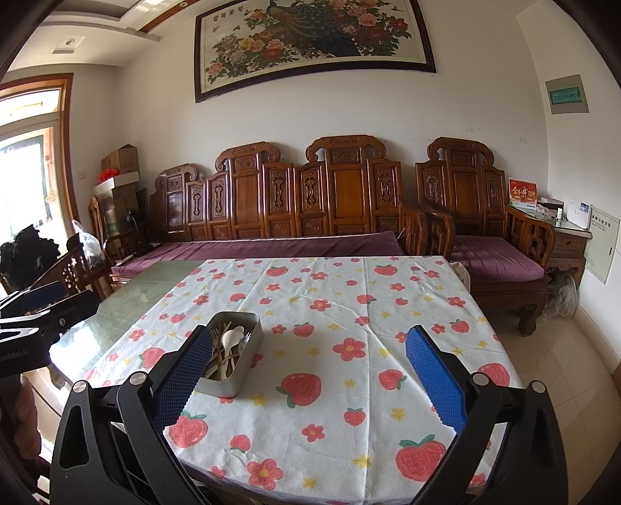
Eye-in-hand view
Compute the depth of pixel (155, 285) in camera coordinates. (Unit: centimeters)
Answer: Approximately 84.0 centimeters
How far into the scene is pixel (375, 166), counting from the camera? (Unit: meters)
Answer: Approximately 1.387 meters
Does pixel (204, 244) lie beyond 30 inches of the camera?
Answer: Yes
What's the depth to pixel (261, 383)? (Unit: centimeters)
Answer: Approximately 40.8 centimeters
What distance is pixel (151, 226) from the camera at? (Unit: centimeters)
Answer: Approximately 185.4 centimeters
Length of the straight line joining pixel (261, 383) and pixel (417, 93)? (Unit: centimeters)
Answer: Approximately 175.3 centimeters
